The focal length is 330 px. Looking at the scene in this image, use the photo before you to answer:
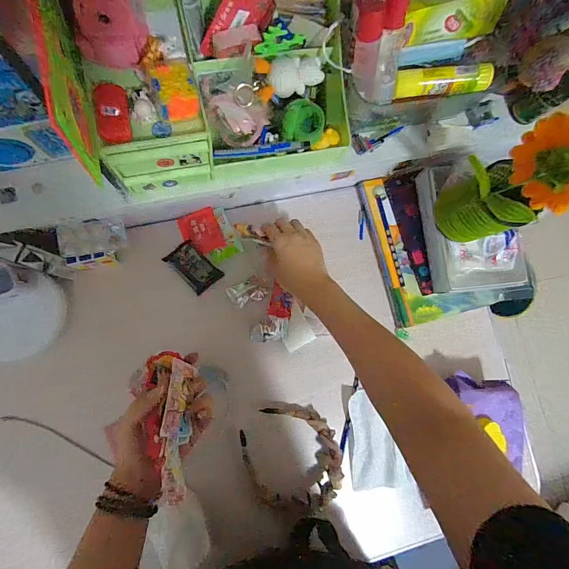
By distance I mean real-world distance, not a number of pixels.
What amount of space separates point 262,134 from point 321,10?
6.14 inches

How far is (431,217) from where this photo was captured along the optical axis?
54.0cm

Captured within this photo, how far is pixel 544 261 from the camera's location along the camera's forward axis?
174.7 cm

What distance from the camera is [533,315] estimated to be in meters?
1.72

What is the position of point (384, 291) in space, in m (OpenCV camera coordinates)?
(0.171, 0.012, 0.580)

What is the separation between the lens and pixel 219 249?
53.4 centimetres

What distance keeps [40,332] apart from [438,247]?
2.063ft

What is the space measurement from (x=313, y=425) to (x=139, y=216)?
41.9 centimetres

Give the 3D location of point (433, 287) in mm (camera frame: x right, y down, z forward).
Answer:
(245, 5, 557)

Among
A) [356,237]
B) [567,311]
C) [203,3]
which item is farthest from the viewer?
[567,311]

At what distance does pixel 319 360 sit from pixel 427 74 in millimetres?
424

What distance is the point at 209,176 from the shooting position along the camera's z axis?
16.26 inches

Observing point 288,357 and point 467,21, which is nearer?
point 467,21

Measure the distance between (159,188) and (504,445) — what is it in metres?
0.61

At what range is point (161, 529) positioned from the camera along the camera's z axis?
17.41 inches

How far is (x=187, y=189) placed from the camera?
0.43 m

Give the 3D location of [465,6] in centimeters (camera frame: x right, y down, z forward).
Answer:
(20.5, -31.7, 38.4)

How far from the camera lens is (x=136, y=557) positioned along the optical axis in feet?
1.09

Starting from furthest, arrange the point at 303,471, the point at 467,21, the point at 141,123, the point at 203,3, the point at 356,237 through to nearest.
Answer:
the point at 356,237, the point at 303,471, the point at 467,21, the point at 203,3, the point at 141,123

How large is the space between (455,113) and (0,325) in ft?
2.44

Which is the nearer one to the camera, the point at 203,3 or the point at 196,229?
the point at 203,3

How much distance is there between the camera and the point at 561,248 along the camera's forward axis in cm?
166.8

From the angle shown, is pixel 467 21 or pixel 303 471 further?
pixel 303 471
